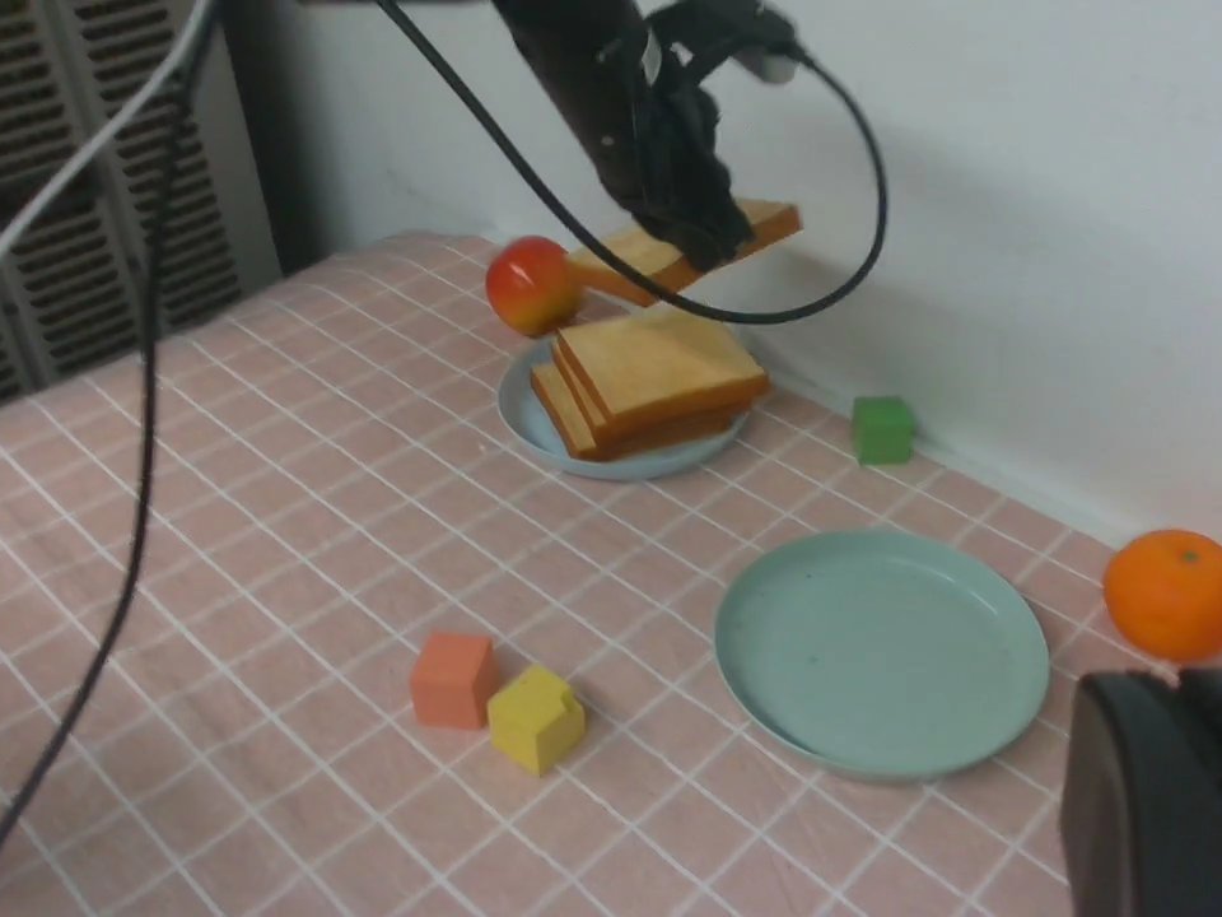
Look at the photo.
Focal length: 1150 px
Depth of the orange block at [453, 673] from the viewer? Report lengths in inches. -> Maybe 23.9 in.
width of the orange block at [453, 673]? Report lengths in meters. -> That'd be about 0.047 m.
